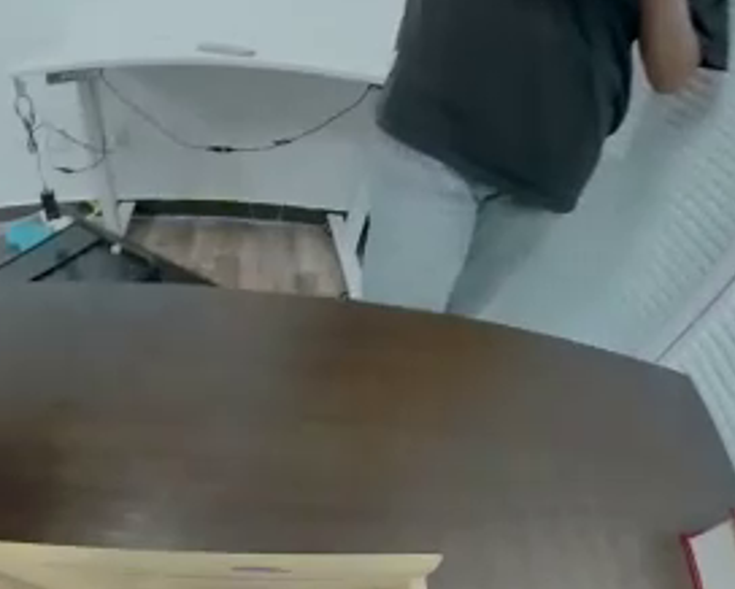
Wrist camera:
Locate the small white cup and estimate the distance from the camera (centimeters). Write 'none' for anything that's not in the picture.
none

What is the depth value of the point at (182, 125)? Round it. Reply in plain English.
It's 146 cm away.

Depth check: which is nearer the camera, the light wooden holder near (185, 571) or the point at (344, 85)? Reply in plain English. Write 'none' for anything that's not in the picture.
The light wooden holder near (185, 571) is nearer the lens.

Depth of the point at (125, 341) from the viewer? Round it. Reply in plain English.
Its depth is about 24 cm.

